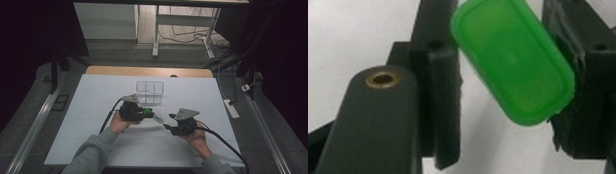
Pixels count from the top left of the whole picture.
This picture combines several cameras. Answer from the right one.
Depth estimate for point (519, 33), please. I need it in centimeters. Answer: 8.4cm
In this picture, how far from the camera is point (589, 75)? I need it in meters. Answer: 0.085m
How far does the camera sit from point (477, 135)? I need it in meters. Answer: 0.208m
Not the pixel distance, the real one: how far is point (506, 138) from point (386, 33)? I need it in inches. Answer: 3.6in
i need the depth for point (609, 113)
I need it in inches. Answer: 3.4in
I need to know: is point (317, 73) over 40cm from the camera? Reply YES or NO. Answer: NO
